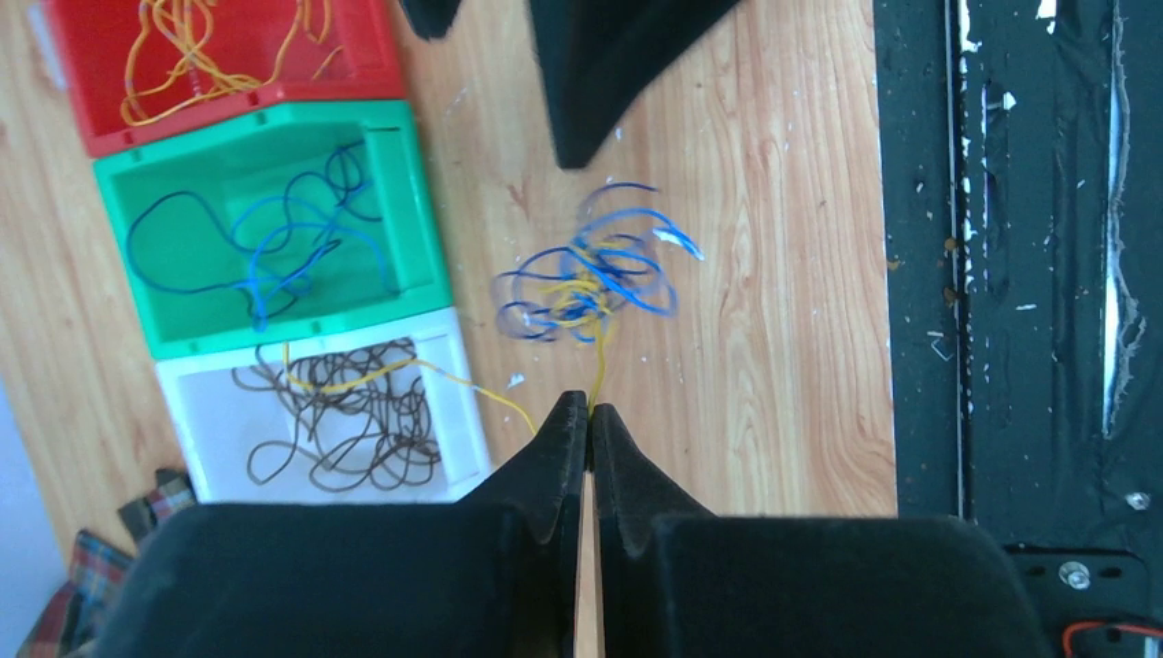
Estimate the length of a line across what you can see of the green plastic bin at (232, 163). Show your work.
True span ≈ 12.1 cm
Edges: (247, 114), (296, 339)
Span in pixels = sqrt((296 - 247)^2 + (339 - 114)^2) = 230 px
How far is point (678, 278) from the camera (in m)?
0.349
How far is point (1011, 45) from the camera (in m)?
0.285
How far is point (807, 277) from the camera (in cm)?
33.2
